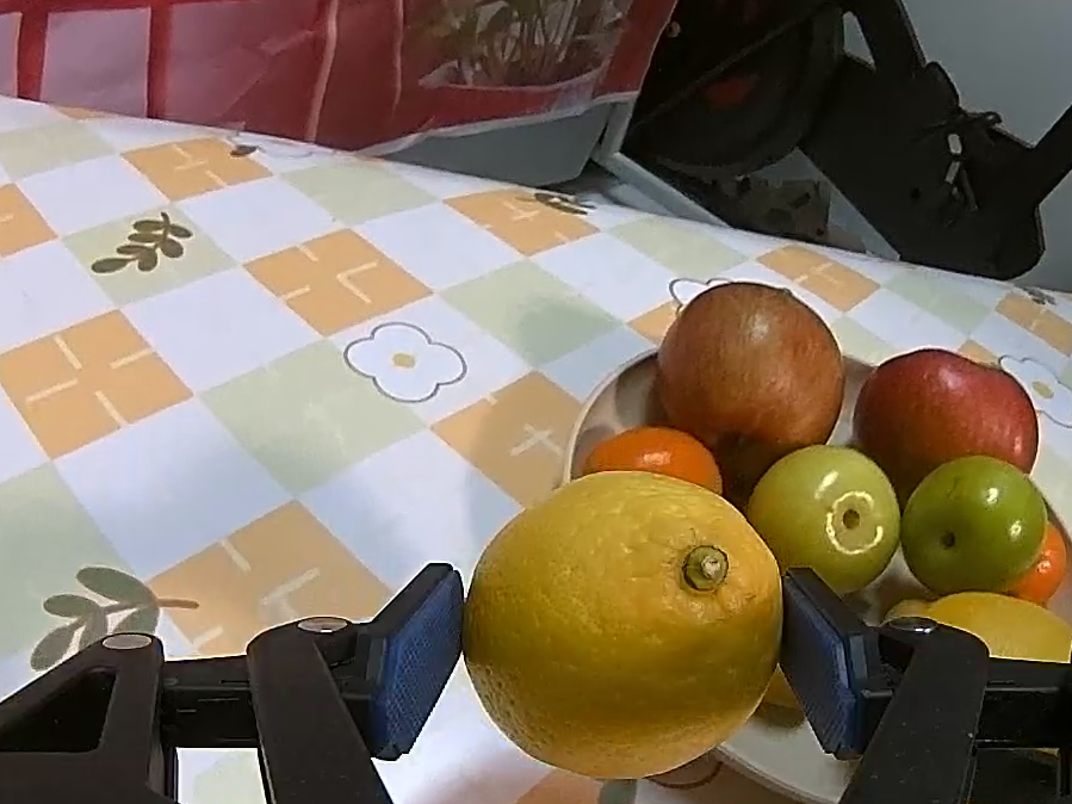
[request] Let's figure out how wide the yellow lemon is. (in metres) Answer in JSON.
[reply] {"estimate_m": 0.049}
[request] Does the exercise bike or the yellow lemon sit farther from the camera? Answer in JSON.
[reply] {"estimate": "exercise bike"}
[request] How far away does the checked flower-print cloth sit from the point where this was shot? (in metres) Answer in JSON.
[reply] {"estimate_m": 0.257}
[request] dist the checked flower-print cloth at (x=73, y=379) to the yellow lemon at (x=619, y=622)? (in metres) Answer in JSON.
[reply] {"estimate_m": 0.226}
